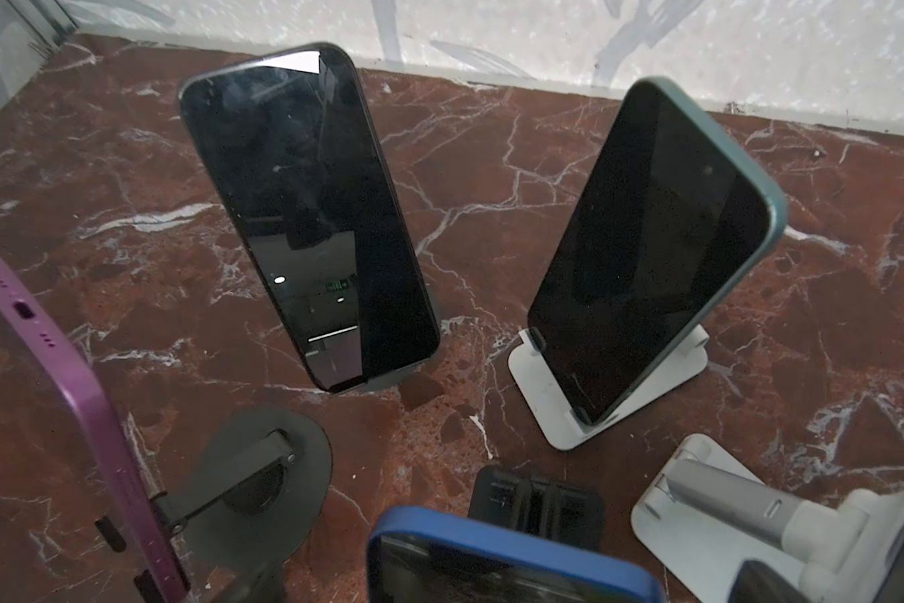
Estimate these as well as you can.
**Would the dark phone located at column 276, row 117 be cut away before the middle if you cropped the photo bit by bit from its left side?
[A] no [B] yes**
B

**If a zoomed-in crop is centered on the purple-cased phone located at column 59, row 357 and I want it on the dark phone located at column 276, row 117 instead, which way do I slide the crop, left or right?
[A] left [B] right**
B

